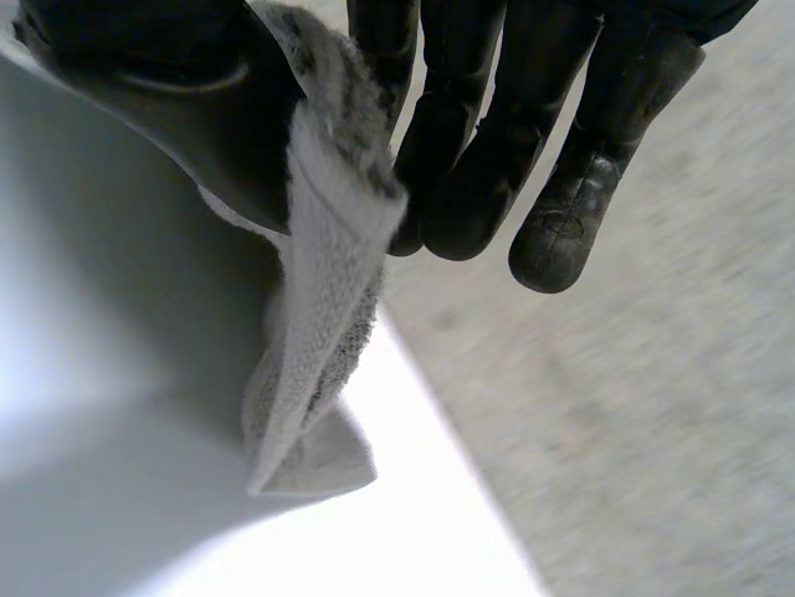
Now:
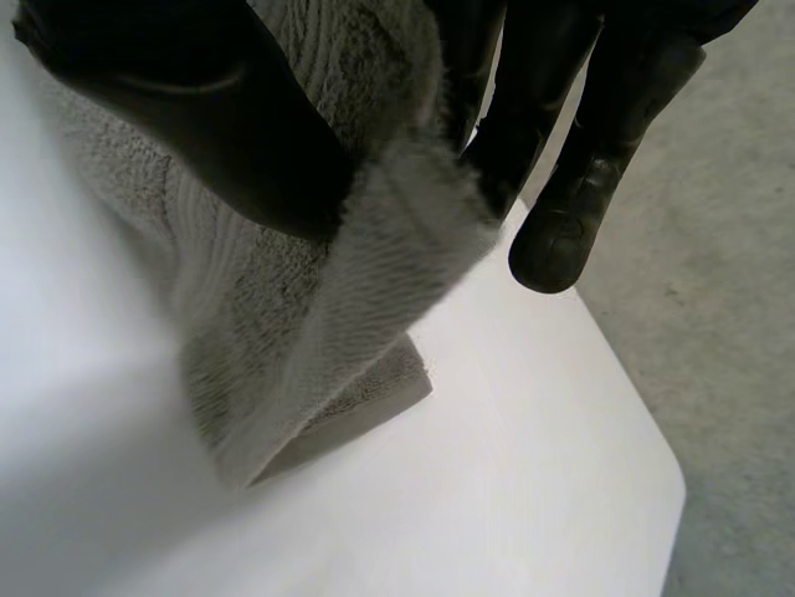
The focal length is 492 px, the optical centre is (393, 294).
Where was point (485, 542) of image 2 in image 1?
out of view
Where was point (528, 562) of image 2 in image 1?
out of view
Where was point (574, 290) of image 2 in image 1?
[454, 442]
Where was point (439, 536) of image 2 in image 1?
out of view
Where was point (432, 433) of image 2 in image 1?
out of view
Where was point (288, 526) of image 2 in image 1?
out of view
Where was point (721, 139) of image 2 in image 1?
[592, 289]
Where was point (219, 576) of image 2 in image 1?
out of view
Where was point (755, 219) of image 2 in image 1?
[631, 370]
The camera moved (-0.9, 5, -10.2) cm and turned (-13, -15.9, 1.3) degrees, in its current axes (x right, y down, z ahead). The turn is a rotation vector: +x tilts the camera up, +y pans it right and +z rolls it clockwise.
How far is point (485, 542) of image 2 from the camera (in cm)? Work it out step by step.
In image 1: out of view, so can't triangulate
Estimated depth ≈ 34.6 cm
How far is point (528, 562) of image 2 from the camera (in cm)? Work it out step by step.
In image 1: out of view, so can't triangulate
Estimated depth ≈ 36.9 cm
